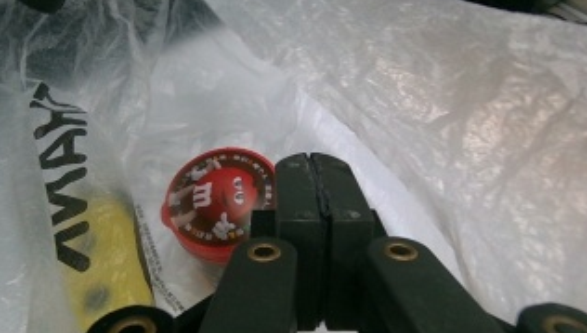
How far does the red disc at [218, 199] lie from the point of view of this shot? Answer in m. Its depth is about 0.209 m.
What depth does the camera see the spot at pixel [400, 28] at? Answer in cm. The depth is 41.1 cm.
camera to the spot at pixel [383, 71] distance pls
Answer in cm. The spot at pixel [383, 71] sits about 37.4 cm away.
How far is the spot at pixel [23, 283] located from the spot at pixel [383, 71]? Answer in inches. Roughly 13.0 in.
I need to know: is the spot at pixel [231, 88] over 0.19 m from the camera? yes
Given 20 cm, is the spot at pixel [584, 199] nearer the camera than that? no
